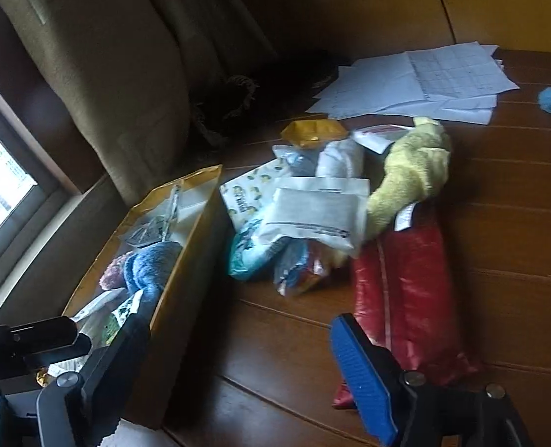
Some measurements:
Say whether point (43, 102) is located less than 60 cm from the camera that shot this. Yes
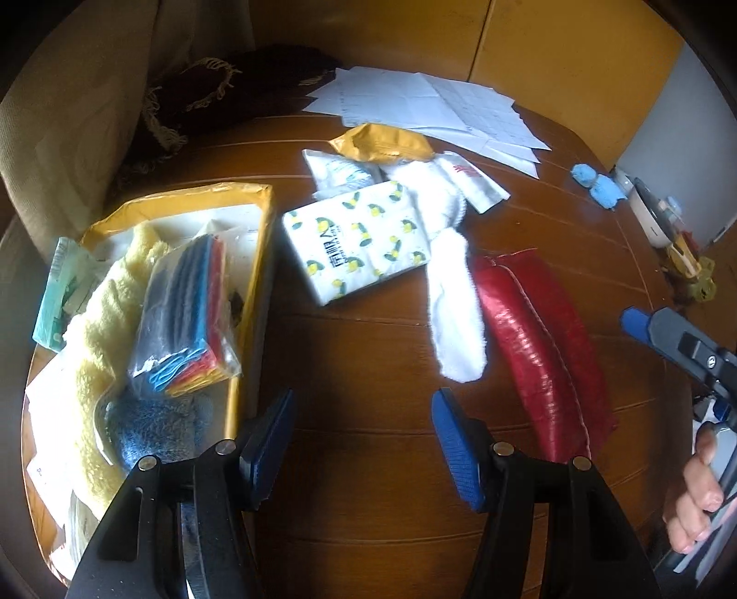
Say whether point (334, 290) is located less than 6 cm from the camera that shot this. No
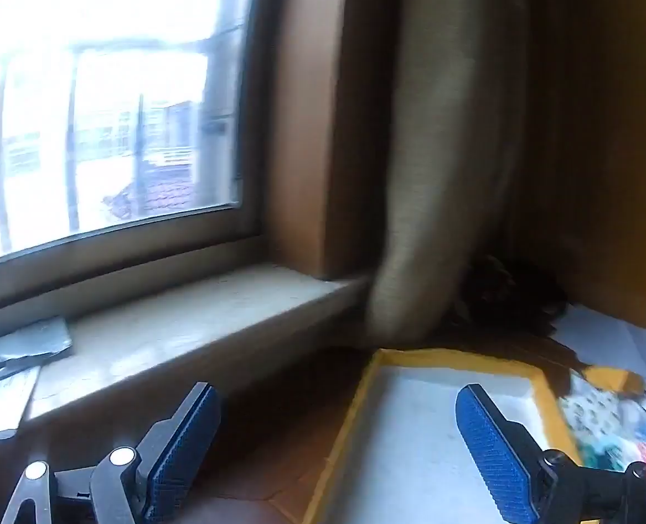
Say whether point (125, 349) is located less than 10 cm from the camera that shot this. No
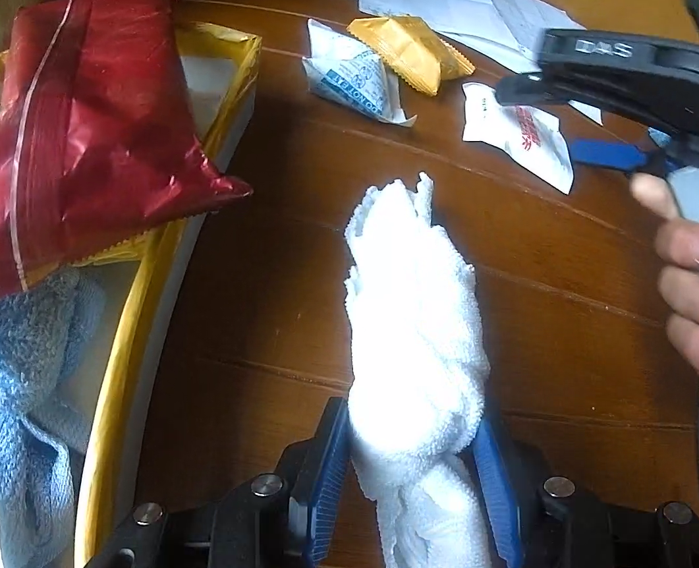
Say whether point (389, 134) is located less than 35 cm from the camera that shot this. Yes
